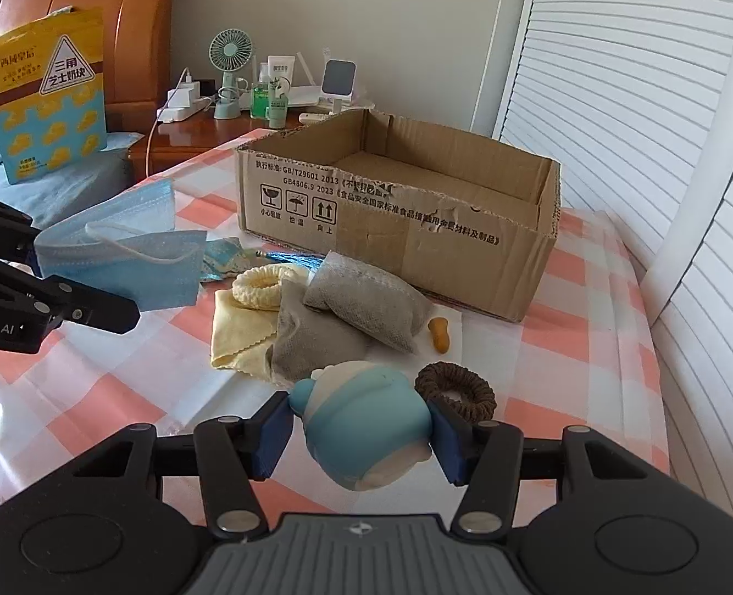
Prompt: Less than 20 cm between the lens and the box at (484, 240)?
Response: Nope

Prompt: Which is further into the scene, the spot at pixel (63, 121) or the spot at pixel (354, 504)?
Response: spot at pixel (63, 121)

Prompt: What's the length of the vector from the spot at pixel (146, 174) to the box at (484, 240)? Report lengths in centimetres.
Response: 65.9

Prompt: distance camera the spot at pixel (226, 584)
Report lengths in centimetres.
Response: 4.1

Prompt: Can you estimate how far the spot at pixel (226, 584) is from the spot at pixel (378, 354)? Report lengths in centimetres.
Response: 20.8

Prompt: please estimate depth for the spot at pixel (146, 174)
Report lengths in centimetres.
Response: 66.2

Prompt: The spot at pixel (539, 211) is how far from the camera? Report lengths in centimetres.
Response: 44.1

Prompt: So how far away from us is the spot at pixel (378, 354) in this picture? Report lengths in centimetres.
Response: 24.7

